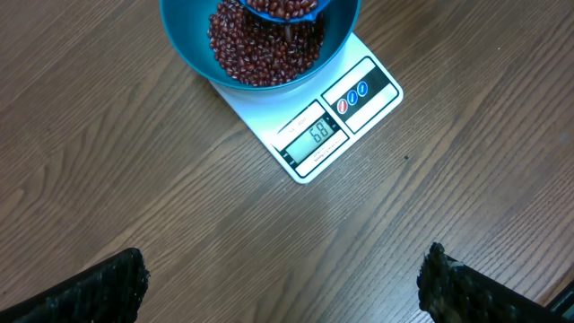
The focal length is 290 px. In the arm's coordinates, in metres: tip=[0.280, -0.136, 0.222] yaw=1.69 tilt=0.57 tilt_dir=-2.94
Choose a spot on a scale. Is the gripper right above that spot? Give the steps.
Scale: pixel (308, 117)
Spot straight below the gripper: (297, 215)
Gap right in the image ≈ 0.011 m
Gap up in the image ≈ 0.104 m
Image right, in the arm's axes = (cos(yaw), sin(yaw)) = (cos(1.69), sin(1.69)) = (-0.119, 0.993)
Image up, in the arm's axes = (-sin(yaw), cos(yaw)) = (-0.993, -0.119)
Move = gap right * image right + gap up * image up = 0.011 * (-0.119, 0.993) + 0.104 * (-0.993, -0.119) = (-0.105, -0.001) m
Goal = tip + move = (0.280, -0.136) + (-0.105, -0.001) = (0.175, -0.137) m
Distance to move = sqrt((-0.105)^2 + (-0.001)^2) = 0.105 m
Lined up (within 0.02 m)? 0.105 >= 0.02, so no
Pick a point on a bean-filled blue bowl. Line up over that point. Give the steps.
Bean-filled blue bowl: pixel (186, 13)
Spot straight below the gripper: (297, 215)
Gap right in the image ≈ -0.104 m
Gap up in the image ≈ 0.190 m
Image right, in the arm's axes = (cos(yaw), sin(yaw)) = (cos(1.69), sin(1.69)) = (-0.119, 0.993)
Image up, in the arm's axes = (-sin(yaw), cos(yaw)) = (-0.993, -0.119)
Move = gap right * image right + gap up * image up = -0.104 * (-0.119, 0.993) + 0.190 * (-0.993, -0.119) = (-0.176, -0.126) m
Goal = tip + move = (0.280, -0.136) + (-0.176, -0.126) = (0.104, -0.262) m
Distance to move = sqrt((-0.176)^2 + (-0.126)^2) = 0.216 m
Lined up to begin with (within 0.02 m)? 0.216 >= 0.02, so no
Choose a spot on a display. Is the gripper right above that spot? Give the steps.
Display: pixel (319, 133)
Spot straight below the gripper: (297, 215)
Gap right in the image ≈ 0.024 m
Gap up in the image ≈ 0.088 m
Image right, in the arm's axes = (cos(yaw), sin(yaw)) = (cos(1.69), sin(1.69)) = (-0.119, 0.993)
Image up, in the arm's axes = (-sin(yaw), cos(yaw)) = (-0.993, -0.119)
Move = gap right * image right + gap up * image up = 0.024 * (-0.119, 0.993) + 0.088 * (-0.993, -0.119) = (-0.090, 0.013) m
Goal = tip + move = (0.280, -0.136) + (-0.090, 0.013) = (0.190, -0.123) m
Distance to move = sqrt((-0.090)^2 + 0.013^2) = 0.091 m
Lined up (within 0.02 m)? 0.091 >= 0.02, so no
